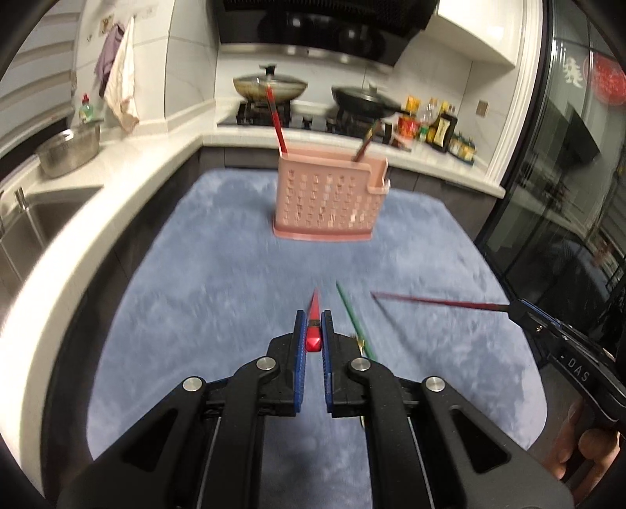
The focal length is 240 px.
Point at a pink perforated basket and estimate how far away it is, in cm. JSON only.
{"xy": [329, 198], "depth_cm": 37.3}
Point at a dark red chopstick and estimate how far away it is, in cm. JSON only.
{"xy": [387, 296], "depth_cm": 35.3}
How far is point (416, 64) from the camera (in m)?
0.95
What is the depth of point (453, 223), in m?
0.58
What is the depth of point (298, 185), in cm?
35.2
